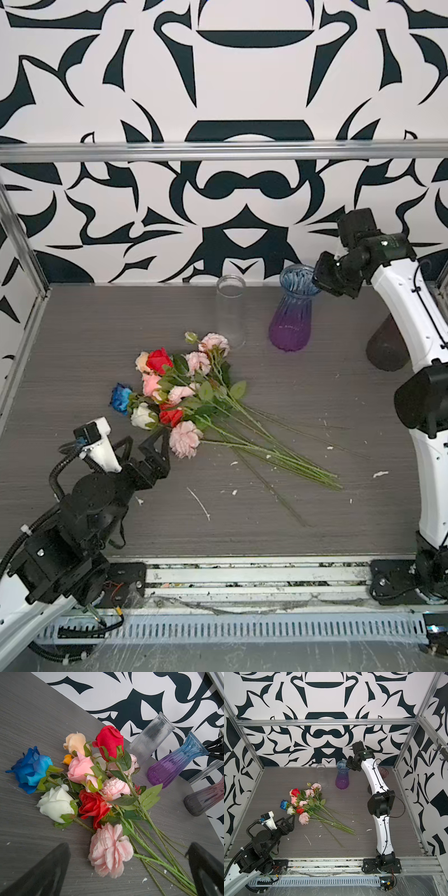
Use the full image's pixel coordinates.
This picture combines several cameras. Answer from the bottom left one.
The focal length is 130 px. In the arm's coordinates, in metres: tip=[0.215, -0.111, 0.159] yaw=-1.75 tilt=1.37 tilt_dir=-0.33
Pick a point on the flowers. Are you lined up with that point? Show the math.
Flowers: at (98, 788)
Spot straight below the gripper: (58, 890)
Gap right in the picture ≈ -0.002 m
Gap up in the picture ≈ 0.124 m
Picture right, in the arm's axes = (cos(yaw), sin(yaw)) = (cos(-1.75), sin(-1.75)) = (-0.178, -0.984)
Picture up, in the arm's axes = (-sin(yaw), cos(yaw)) = (0.984, -0.178)
Move = gap right × picture right + gap up × picture up = -0.002 × (-0.178, -0.984) + 0.124 × (0.984, -0.178) = (0.122, -0.020) m
Goal = tip + move = (0.215, -0.111) + (0.122, -0.020) = (0.337, -0.131) m
Distance to move = √(0.122² + (-0.020)²) = 0.124 m
Lined up (within 0.02 m)? 0.124 ≥ 0.02, so no
